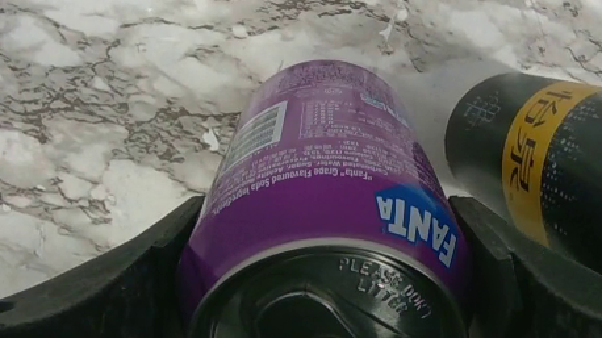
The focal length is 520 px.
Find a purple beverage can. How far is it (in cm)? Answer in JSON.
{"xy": [324, 274], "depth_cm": 9.3}
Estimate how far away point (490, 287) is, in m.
0.103
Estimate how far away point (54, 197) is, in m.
0.216
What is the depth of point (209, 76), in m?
0.211
